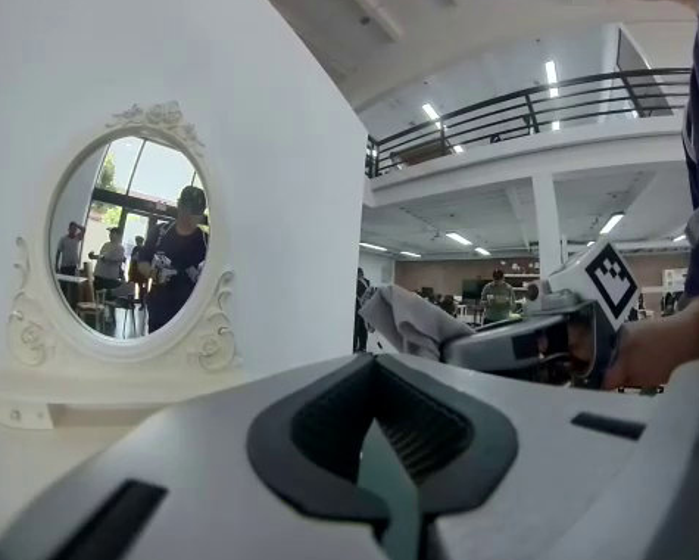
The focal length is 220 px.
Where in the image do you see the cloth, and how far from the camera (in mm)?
[406, 317], 180 mm

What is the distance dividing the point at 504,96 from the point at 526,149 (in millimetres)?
1093

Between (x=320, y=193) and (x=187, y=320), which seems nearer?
(x=187, y=320)

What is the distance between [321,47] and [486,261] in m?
6.187

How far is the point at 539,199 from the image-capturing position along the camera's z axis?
5.590 ft

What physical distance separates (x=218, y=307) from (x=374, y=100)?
13.600ft

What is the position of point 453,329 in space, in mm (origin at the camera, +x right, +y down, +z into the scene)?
(91, 46, 184)

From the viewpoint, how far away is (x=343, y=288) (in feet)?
3.337

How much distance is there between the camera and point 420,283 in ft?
19.866

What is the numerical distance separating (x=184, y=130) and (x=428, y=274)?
6.078m

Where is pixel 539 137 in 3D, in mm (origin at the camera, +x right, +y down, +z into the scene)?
(1992, -1457, 1547)

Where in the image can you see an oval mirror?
(125, 238)

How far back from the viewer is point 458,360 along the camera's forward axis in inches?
6.70

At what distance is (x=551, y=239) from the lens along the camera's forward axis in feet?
5.416

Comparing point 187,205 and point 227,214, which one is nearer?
point 187,205

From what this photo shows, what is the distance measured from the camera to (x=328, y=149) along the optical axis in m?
0.868

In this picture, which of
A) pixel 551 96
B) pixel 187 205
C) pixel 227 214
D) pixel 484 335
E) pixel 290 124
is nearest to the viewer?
pixel 484 335

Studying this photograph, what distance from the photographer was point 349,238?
1.025 m

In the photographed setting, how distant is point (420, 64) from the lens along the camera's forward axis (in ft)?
7.841
